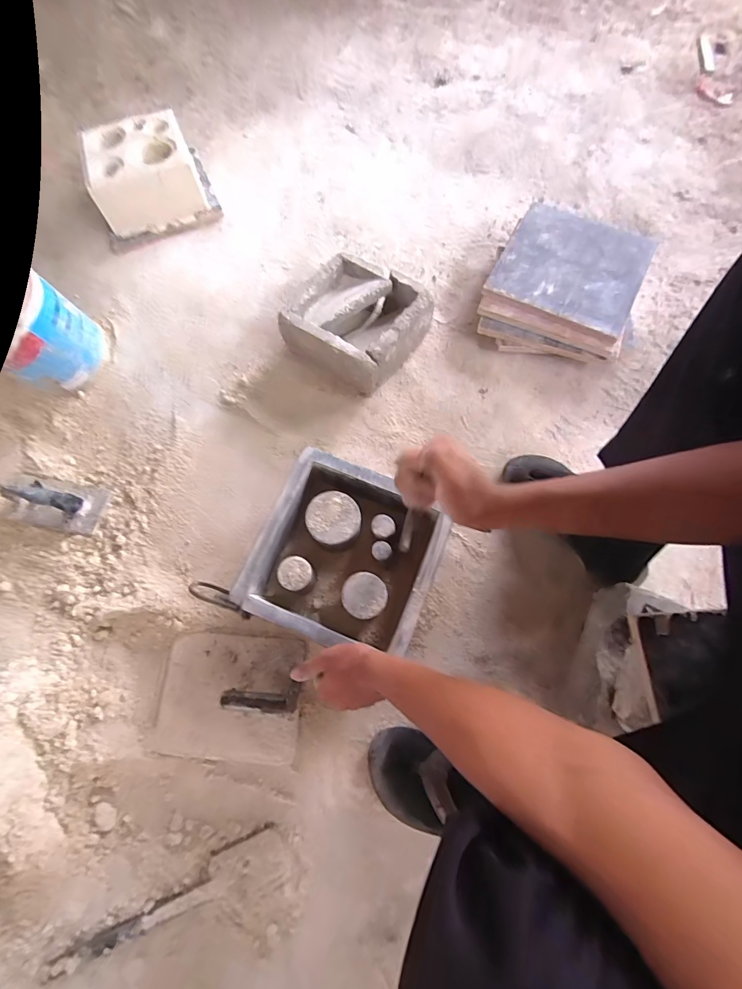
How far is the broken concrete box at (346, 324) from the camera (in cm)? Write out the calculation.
Edges: (303, 285), (411, 354)
True size ~ 23.7 cm
Apparent size = sqrt((411 - 303)**2 + (354 - 285)**2) = 128 px
Focal length ~ 400 px
Depth = focal length * true size / apparent size = 400 * 23.7 / 128 = 74.1 cm
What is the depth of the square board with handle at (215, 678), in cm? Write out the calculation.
Edges: (155, 714), (298, 714)
True size ~ 20.3 cm
Apparent size = 298 - 155 = 143 px
Depth = focal length * true size / apparent size = 400 * 20.3 / 143 = 56.8 cm
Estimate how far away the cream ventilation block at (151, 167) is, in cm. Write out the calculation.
Edges: (126, 117), (168, 234)
True size ~ 26.1 cm
Apparent size = sqrt((168 - 126)**2 + (234 - 117)**2) = 124 px
Depth = focal length * true size / apparent size = 400 * 26.1 / 124 = 84.2 cm
